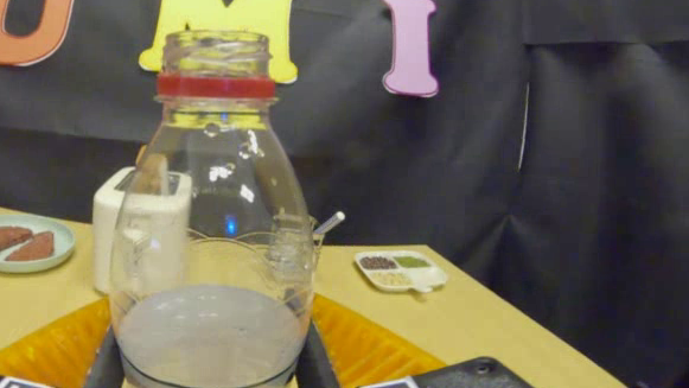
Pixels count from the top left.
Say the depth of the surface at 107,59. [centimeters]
64.9 centimeters.
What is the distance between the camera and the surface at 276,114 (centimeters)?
80.4 centimeters.
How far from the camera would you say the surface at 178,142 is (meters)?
0.087 meters.
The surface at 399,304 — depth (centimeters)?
58.5 centimeters.
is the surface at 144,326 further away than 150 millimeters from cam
Nope.
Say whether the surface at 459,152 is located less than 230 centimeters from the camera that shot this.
Yep.
